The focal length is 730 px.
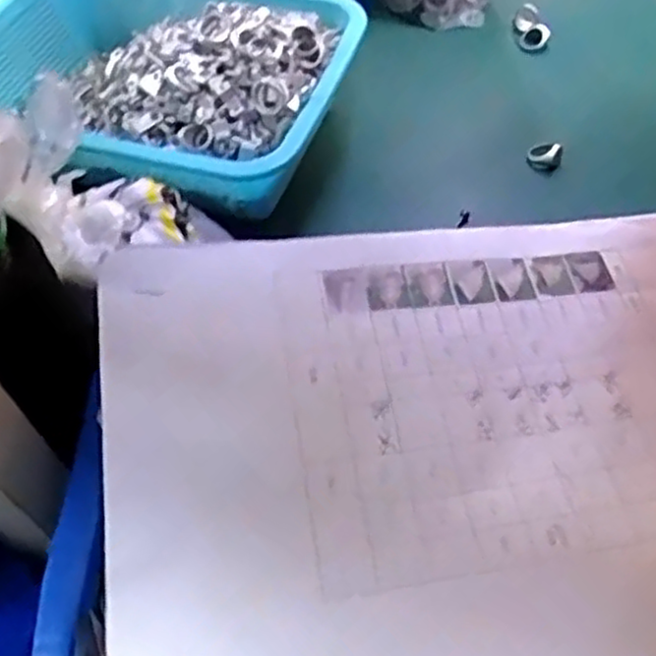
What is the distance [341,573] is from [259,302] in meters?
0.115

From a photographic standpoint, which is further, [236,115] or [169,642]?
[236,115]

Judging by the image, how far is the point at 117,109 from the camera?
486mm

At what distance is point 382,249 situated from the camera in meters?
0.328

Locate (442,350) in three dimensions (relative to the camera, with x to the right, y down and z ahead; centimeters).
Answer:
(4.8, 1.0, 30.5)

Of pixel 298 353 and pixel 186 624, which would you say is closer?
pixel 186 624

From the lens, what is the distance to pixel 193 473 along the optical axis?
0.268 metres

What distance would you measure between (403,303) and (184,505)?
125 mm

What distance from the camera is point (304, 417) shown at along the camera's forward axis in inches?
11.15

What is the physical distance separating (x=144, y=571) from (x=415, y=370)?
12.9 cm

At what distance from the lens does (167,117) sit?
46.9 cm

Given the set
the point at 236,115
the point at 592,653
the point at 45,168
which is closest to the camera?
the point at 592,653

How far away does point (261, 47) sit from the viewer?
0.469 metres

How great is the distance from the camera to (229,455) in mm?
273

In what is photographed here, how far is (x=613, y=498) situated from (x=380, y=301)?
12.1cm

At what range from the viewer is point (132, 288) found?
0.305 m

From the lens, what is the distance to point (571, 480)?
0.278 m

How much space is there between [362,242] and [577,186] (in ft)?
0.774

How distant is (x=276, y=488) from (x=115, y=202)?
19.0cm

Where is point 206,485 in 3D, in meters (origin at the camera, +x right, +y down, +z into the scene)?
(-0.045, 0.058, 0.266)

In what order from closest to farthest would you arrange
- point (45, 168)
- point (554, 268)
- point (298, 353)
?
point (298, 353), point (554, 268), point (45, 168)

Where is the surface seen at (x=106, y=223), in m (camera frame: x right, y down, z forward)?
(-0.111, -0.052, 0.368)

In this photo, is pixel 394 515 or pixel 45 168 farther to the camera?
pixel 45 168
